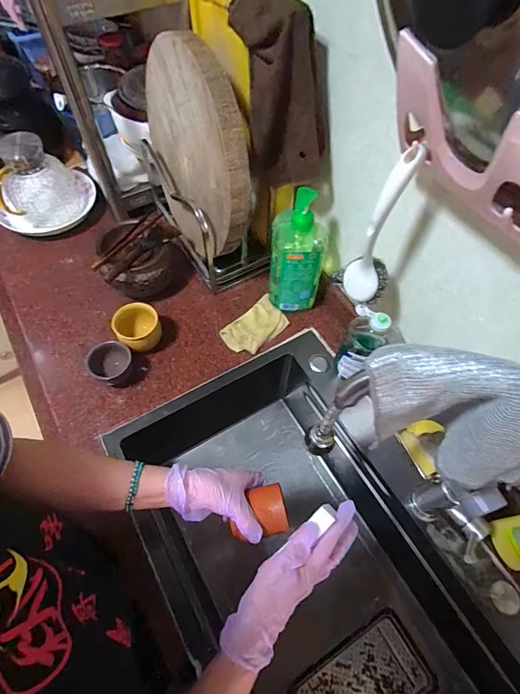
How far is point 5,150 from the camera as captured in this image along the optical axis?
0.730 meters

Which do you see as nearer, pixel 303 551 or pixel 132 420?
pixel 303 551

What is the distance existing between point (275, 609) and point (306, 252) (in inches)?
19.90

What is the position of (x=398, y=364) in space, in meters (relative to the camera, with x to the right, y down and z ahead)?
(0.106, 0.014, 0.283)

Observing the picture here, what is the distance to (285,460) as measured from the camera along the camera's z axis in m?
0.810

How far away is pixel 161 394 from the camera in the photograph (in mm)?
670

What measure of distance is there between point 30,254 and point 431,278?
80.8 centimetres

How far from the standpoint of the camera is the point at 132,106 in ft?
2.598

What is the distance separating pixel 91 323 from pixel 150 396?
8.28 inches

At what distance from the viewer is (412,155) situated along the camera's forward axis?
387 millimetres

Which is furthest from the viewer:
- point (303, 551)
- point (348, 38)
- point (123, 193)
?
point (123, 193)

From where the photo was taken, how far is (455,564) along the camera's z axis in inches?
21.91

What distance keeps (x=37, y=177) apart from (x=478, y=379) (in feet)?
3.008

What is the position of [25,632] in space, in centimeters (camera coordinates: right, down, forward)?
(-17.0, 20.7, 25.7)

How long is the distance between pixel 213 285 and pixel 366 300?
35.8cm

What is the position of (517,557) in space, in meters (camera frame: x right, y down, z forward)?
(0.366, 0.299, 0.511)

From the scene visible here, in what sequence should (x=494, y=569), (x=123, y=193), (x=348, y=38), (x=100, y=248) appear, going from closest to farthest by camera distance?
(x=348, y=38)
(x=494, y=569)
(x=100, y=248)
(x=123, y=193)

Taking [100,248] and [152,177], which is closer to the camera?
[100,248]

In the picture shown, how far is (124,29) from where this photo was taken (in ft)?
2.969

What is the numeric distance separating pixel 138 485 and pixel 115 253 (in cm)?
46.4

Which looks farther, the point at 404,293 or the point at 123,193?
the point at 123,193

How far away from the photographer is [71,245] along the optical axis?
84.6 cm

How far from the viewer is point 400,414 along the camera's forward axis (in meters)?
0.314
